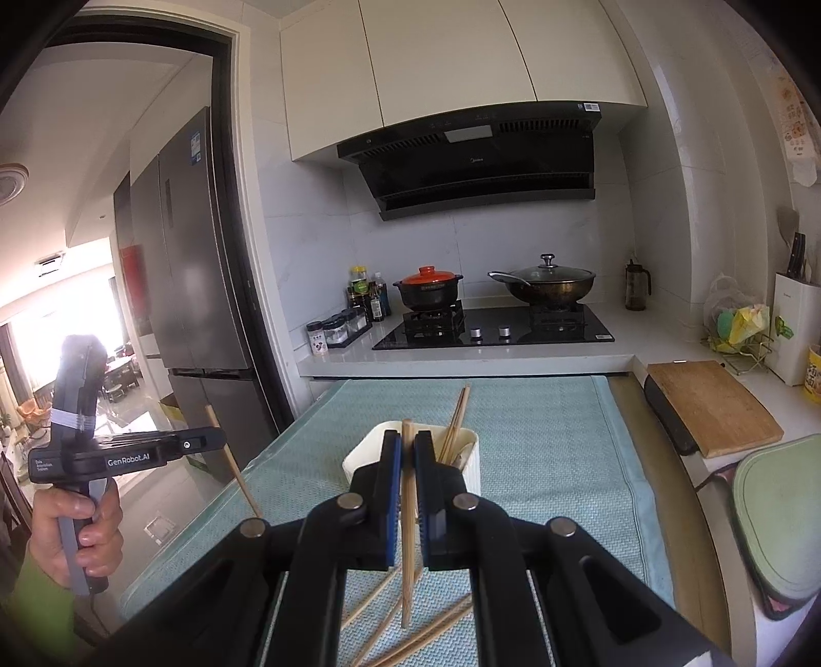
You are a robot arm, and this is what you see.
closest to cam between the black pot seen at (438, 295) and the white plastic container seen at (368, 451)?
white plastic container
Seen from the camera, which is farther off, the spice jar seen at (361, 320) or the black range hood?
spice jar
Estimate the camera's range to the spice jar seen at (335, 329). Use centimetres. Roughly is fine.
110
